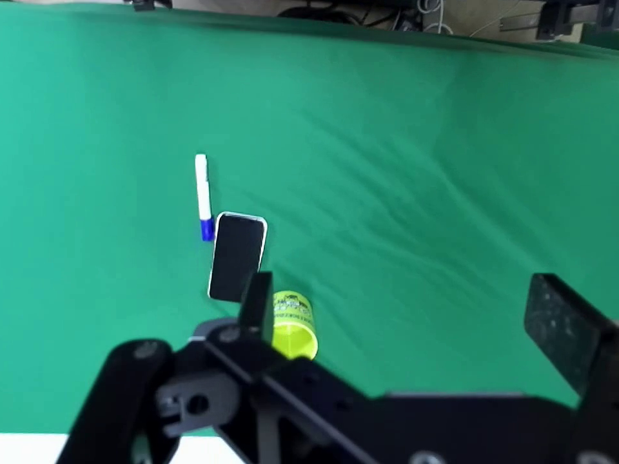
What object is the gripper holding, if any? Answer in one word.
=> Nothing
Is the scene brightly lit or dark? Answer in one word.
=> Bright
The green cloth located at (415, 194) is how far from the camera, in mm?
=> Approx. 719 millimeters.
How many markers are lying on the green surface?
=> There is one marker.
